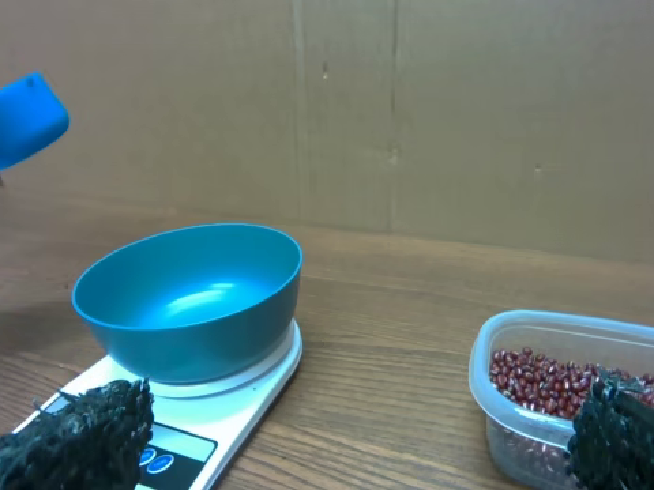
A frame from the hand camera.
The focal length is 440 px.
If only the left half of the picture were kept, would the blue plastic handled scoop seen at (14, 121) be cropped out? no
Which side of centre, right or left, is the only one the blue plastic handled scoop seen at (14, 121) is absent from? right
